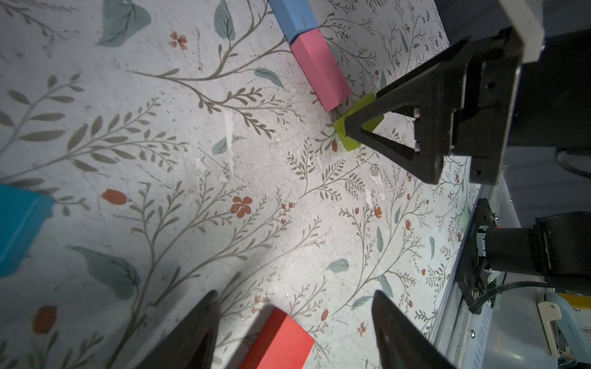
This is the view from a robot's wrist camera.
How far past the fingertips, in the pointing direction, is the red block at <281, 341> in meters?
~0.006 m
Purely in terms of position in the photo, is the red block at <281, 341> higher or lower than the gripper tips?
lower
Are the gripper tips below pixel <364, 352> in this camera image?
no
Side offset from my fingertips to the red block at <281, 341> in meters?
left 0.008 m
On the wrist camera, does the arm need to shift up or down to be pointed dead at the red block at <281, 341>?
down
